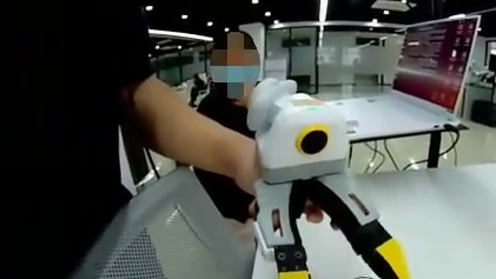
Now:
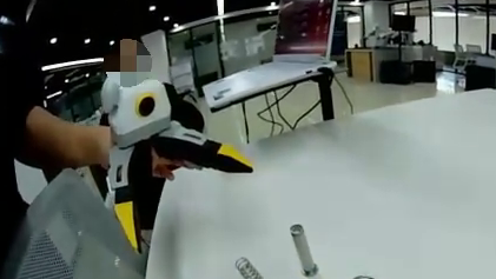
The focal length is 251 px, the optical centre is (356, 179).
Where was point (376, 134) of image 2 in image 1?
[480, 195]
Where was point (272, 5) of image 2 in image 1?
[374, 22]
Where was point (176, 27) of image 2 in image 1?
[276, 24]
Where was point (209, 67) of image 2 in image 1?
[303, 69]
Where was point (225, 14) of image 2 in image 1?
[326, 22]
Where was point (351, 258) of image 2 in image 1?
out of view
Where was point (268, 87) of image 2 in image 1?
[400, 133]
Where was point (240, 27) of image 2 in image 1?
[339, 36]
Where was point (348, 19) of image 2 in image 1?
hidden
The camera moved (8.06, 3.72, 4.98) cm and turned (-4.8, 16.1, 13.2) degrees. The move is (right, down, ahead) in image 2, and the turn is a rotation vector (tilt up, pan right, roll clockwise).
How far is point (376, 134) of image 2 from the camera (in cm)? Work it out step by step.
Match in image 1: (480, 195)
Lens distortion: too large to triangulate
Estimated depth ≈ 52.4 cm
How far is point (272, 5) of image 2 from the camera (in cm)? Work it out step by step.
Match in image 1: (374, 22)
Lens distortion: too large to triangulate
Estimated depth ≈ 437.8 cm
